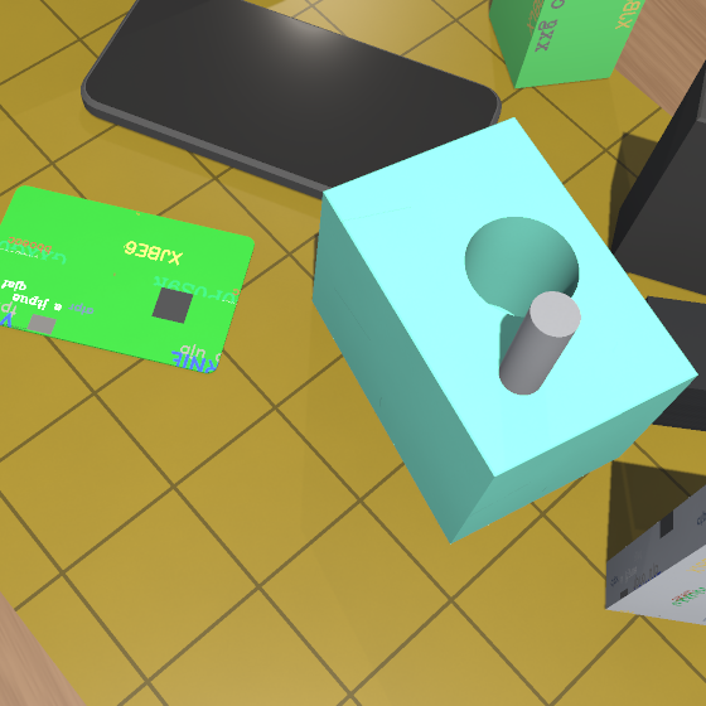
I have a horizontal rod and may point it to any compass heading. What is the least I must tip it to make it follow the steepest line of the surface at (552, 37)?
~90°
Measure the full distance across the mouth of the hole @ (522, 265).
~0.032m
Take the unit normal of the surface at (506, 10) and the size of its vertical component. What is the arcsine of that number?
~0°
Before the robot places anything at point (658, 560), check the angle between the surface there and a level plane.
~90°
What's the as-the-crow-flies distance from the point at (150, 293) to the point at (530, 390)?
~0.142m
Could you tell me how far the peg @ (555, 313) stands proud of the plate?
~0.034m
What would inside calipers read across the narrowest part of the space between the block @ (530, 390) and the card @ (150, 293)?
~0.024m
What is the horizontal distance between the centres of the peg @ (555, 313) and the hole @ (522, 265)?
~0.033m
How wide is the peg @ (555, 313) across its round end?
~0.012m
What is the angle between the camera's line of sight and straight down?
~26°
